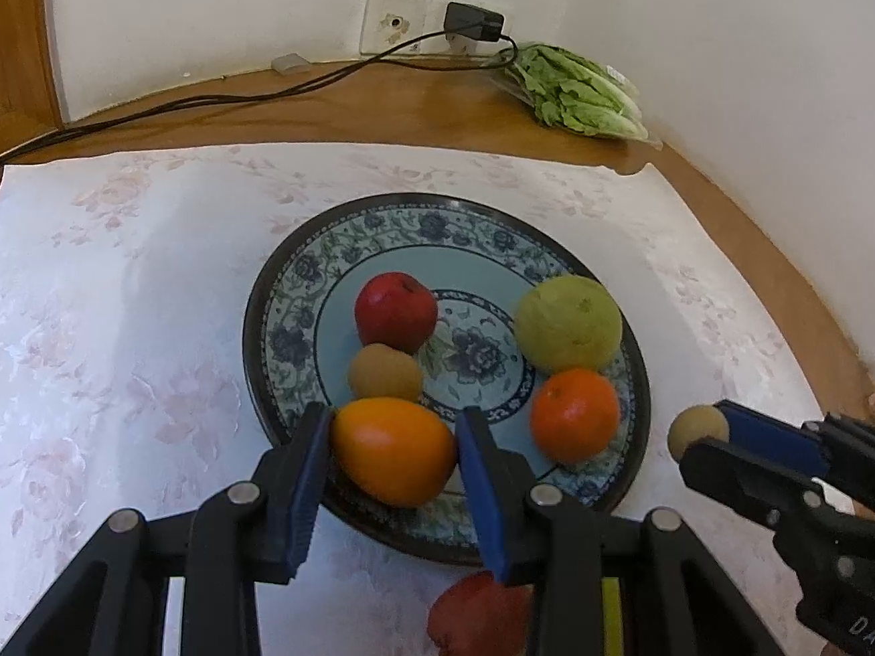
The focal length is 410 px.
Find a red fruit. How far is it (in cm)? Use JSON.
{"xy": [478, 624], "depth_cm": 8.7}
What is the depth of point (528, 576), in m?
0.06
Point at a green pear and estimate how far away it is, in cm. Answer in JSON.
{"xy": [568, 322], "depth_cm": 14.9}
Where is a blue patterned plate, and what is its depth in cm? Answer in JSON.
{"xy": [300, 282], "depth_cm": 16.9}
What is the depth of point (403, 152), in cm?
28.8
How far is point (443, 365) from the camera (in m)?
0.17
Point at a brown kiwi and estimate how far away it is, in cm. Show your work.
Location: (384, 373)
Opposite edges: (348, 370), (423, 374)
Size in pixels = sqrt((423 - 348)**2 + (374 - 370)**2) = 75 px
Real size ~ 2.5 cm
Distance = focal length * real size / size in pixels = 410 * 2.5 / 75 = 13.7 cm
